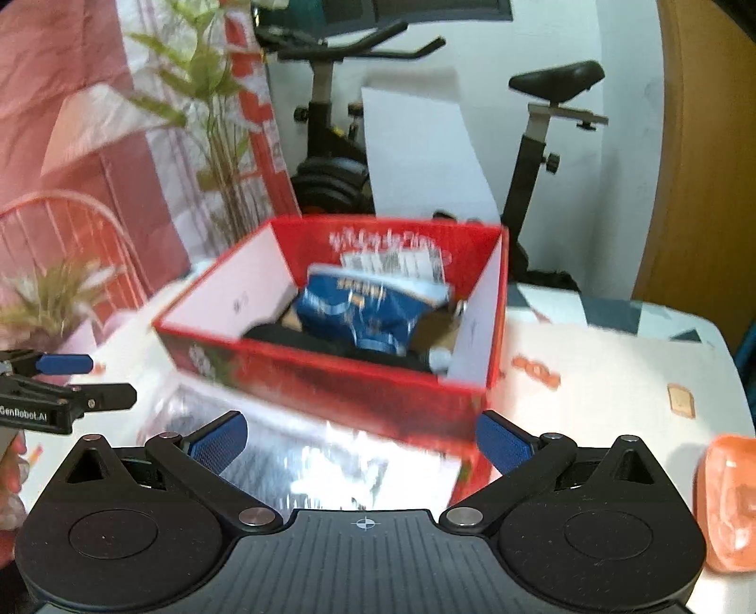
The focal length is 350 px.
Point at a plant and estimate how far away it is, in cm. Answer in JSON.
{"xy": [74, 301], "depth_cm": 45.1}
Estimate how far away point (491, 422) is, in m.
0.12
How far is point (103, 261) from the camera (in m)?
0.49
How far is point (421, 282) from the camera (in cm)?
40.1
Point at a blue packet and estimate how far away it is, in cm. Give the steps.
Location: (368, 310)
Edge pixels: (297, 299), (419, 318)
Size in the image = √((419 - 297)² + (318 - 299)²) = 123 px
Real size ≈ 13.3 cm
Depth = focal length × real size / size in the image = 350 × 13.3 / 123 = 37.8 cm
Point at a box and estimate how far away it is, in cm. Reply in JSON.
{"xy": [253, 282], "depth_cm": 42.9}
